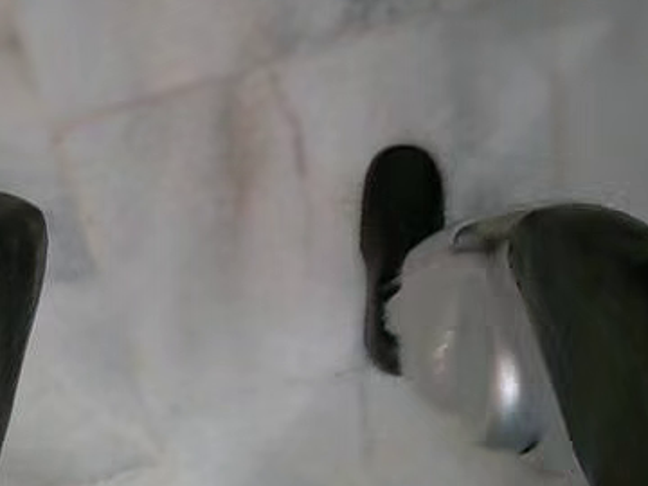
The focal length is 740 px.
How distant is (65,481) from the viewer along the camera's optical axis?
66.8 cm

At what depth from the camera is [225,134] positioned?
2.029ft

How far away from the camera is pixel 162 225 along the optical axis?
0.63 metres

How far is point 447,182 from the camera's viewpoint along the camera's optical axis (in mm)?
633

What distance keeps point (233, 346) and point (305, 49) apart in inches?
10.57

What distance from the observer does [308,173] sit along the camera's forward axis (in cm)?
62.7

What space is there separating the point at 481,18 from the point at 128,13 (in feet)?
0.98

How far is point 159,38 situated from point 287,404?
1.122 feet

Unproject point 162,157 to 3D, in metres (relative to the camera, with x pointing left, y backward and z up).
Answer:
(0.141, -0.619, 0.075)

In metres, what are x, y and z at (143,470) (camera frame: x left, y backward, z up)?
(0.167, -0.668, -0.209)

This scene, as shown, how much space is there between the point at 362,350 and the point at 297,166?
17.1 cm

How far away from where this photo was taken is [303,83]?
614 millimetres

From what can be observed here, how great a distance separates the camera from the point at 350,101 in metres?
0.62

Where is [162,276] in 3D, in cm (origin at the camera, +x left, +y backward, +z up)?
(14.4, -63.7, -3.0)

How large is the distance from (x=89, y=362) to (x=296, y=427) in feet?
0.64

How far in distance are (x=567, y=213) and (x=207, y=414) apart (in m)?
0.60

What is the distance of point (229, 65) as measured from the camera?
60.9 cm

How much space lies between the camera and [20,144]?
0.61 metres
